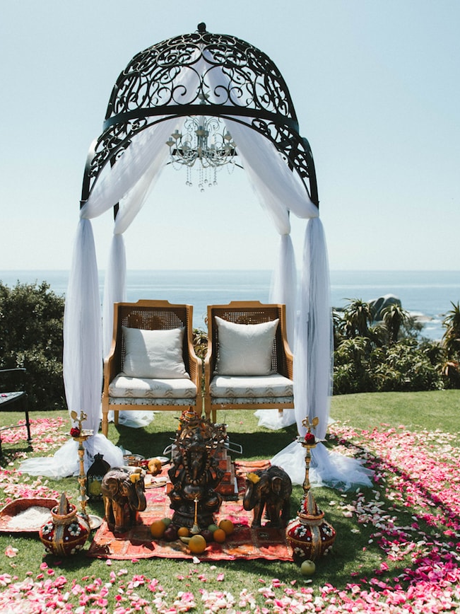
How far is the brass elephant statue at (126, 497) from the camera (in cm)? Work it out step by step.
Edge pixels: (121, 468), (121, 533)
Physical size ≈ 40.3 cm
Size in pixels = 533 - 468 = 65 px
Focal length ≈ 540 px
Distance = focal length × physical size / size in pixels = 540 × 40.3 / 65 = 334.8 cm
